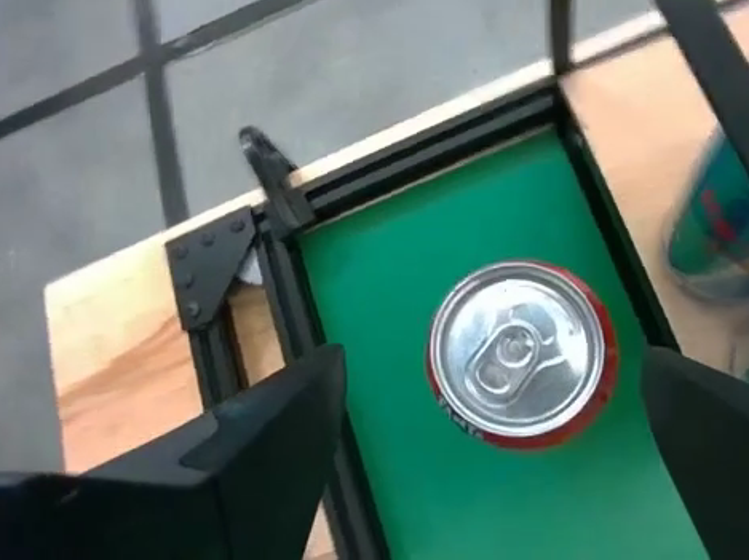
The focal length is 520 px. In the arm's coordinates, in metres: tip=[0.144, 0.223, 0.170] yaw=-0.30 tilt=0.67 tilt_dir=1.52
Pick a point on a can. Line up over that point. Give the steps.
Can: at (523, 337)
Going straight down, the gripper lands at: (513, 388)
Gap right in the picture ≈ 0.004 m
Gap up in the picture ≈ 0.016 m
Picture right, in the arm's axes = (cos(yaw), sin(yaw)) = (cos(-0.30), sin(-0.30)) = (0.955, -0.296)
Picture up, in the arm's axes = (-sin(yaw), cos(yaw)) = (0.296, 0.955)
Move = gap right × picture right + gap up × picture up = 0.004 × (0.955, -0.296) + 0.016 × (0.296, 0.955) = (0.009, 0.014) m
New position = tip + move = (0.144, 0.223) + (0.009, 0.014) = (0.153, 0.237) m
Distance to move = √(0.009² + 0.014²) = 0.017 m
Lined up to begin with (within 0.02 m)? 0.017 < 0.02, so yes
